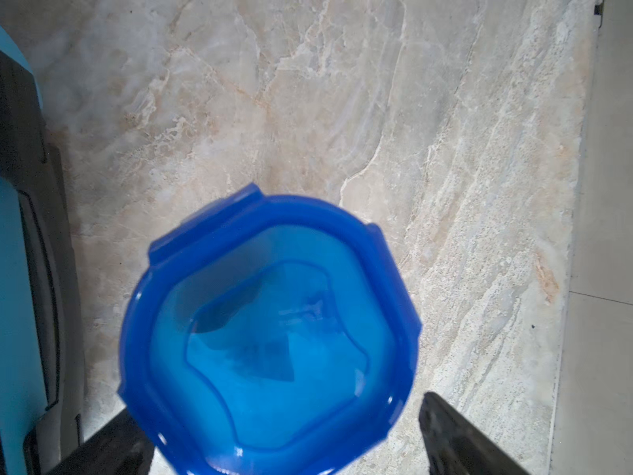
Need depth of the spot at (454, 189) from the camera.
around 25.8 cm
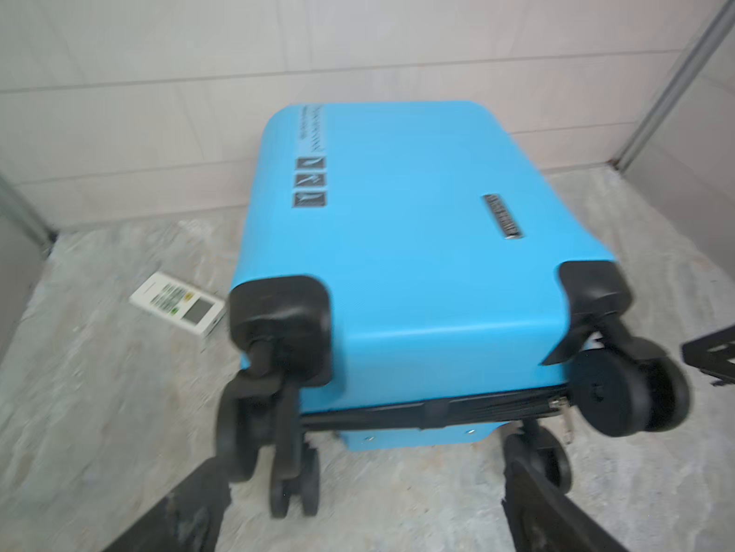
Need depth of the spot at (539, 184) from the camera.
around 29.6 cm
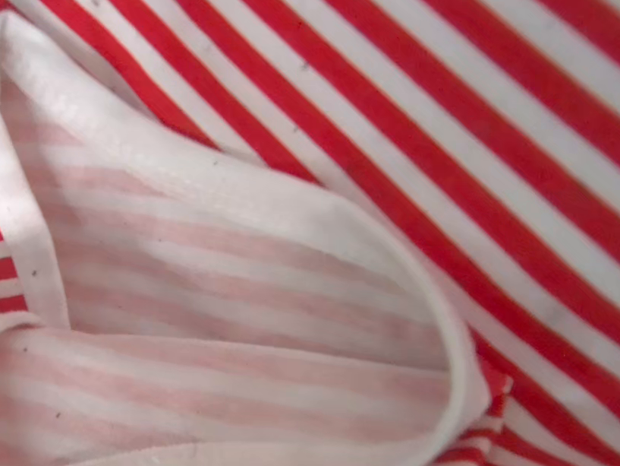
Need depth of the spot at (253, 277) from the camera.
around 12.4 cm
